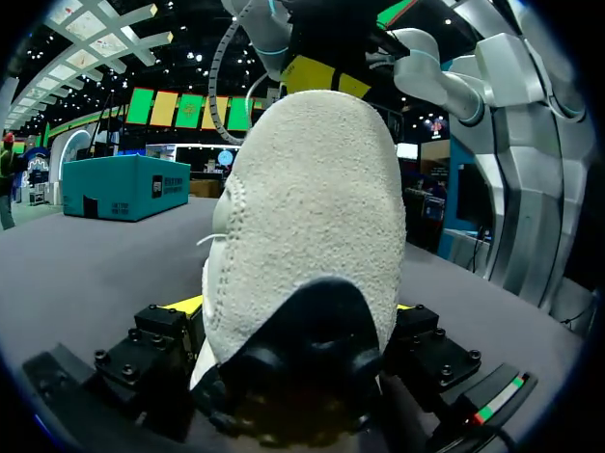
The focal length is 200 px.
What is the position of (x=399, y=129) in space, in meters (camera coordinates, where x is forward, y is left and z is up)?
(2.526, -1.449, 1.421)

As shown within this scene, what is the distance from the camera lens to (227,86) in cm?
408.7

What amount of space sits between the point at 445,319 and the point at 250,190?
194 millimetres

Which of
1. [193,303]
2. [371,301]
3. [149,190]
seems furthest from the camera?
[149,190]

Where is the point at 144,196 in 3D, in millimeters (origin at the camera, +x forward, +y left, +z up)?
(347, 347, 67)

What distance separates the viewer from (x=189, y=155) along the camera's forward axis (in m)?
4.049

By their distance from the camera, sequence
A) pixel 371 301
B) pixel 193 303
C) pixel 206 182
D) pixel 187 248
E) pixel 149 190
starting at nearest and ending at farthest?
pixel 371 301 → pixel 193 303 → pixel 187 248 → pixel 149 190 → pixel 206 182

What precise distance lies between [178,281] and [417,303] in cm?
23.3

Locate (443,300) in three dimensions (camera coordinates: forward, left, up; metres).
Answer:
(0.175, -0.156, -0.081)

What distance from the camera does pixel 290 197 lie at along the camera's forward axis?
2.09 inches

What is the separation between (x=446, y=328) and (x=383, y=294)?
141mm

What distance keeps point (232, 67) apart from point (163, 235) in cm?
575.2

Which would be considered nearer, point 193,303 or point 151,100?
point 193,303

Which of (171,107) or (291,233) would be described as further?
(171,107)

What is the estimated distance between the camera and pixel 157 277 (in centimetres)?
15.9

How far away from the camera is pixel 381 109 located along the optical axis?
7.804 feet

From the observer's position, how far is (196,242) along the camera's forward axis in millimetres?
279

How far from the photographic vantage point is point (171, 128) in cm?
396.0

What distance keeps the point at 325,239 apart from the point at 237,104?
547.5 cm

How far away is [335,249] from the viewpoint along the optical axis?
0.052m

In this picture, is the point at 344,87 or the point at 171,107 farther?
the point at 171,107

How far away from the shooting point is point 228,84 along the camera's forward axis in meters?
4.077

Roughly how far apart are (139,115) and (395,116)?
19.400ft
